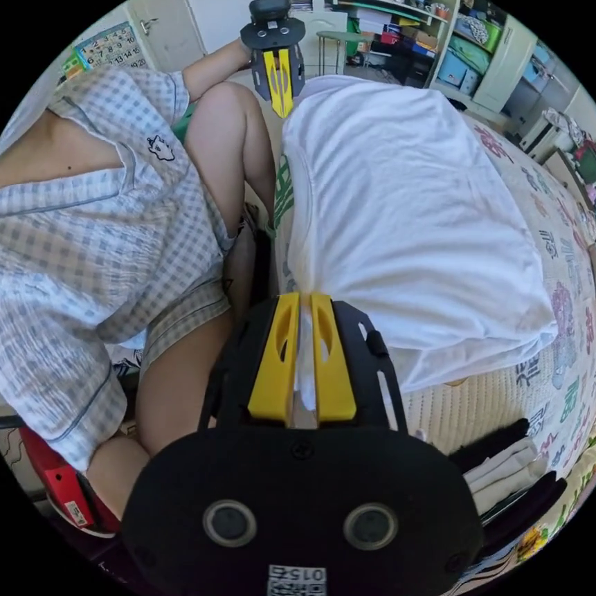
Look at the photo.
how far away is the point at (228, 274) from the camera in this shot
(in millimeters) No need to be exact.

597

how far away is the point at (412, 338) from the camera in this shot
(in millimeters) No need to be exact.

164

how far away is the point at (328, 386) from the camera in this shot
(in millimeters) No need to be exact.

66

